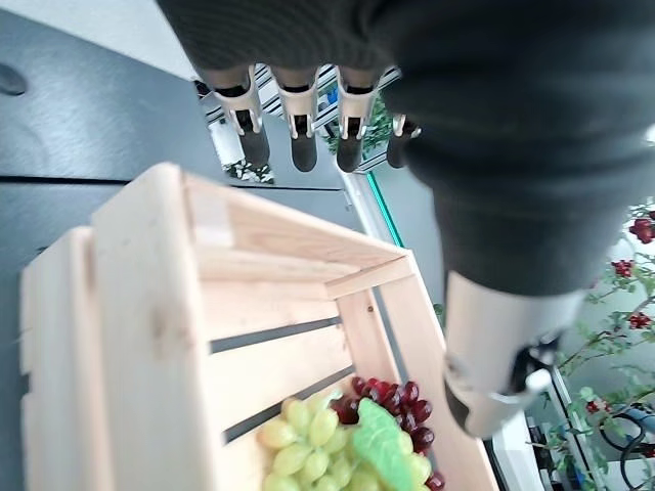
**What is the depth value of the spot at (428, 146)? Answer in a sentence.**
The spot at (428, 146) sits 6.2 centimetres from the camera.

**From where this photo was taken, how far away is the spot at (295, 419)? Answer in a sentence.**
In this image, the depth of the spot at (295, 419) is roughly 25.8 centimetres.

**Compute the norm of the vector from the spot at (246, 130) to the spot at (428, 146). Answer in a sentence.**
The vector from the spot at (246, 130) to the spot at (428, 146) has a length of 9.8 centimetres.

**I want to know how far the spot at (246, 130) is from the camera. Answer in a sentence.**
The spot at (246, 130) has a depth from the camera of 13.6 centimetres.

